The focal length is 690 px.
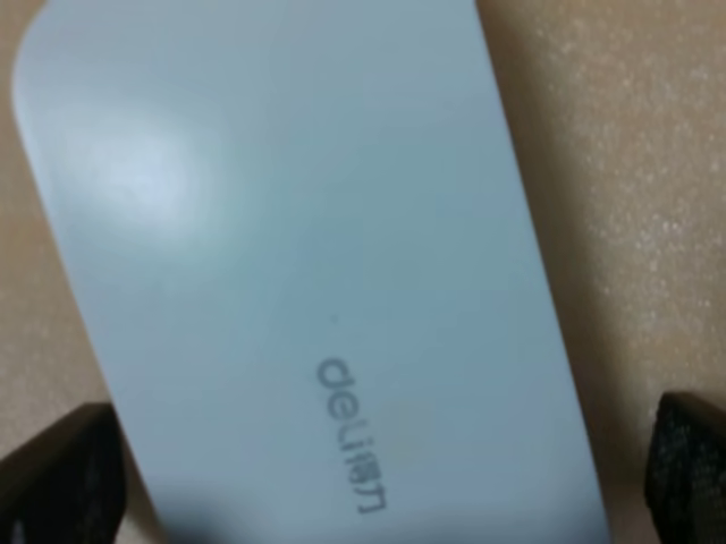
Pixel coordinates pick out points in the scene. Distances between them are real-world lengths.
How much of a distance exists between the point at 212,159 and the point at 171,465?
0.130 ft

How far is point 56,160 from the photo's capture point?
0.085 metres

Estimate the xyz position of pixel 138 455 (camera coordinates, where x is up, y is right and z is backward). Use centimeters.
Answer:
(-2.4, -2.9, -9.0)

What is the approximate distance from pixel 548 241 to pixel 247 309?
0.055m

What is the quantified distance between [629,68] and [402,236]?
5.4cm

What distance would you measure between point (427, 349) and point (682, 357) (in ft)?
0.190

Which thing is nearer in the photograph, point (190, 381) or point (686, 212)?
point (190, 381)

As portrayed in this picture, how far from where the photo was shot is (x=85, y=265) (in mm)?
86

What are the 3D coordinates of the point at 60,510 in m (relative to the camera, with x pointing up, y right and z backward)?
(-0.030, -0.039, -0.089)

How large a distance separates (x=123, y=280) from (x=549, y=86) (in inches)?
2.82

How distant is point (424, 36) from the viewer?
0.081 metres

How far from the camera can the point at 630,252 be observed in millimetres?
117

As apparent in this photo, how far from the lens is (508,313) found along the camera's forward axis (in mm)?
86

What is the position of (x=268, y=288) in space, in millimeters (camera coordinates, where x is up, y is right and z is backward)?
(-2, -12, -85)

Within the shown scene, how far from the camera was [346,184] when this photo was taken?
0.274 ft

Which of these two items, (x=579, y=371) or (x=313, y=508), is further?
(x=579, y=371)

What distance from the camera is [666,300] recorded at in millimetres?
118

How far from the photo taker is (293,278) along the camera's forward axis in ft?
0.280

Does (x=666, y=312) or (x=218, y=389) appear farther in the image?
(x=666, y=312)

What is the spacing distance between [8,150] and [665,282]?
4.35 inches

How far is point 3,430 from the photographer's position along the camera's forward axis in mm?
122
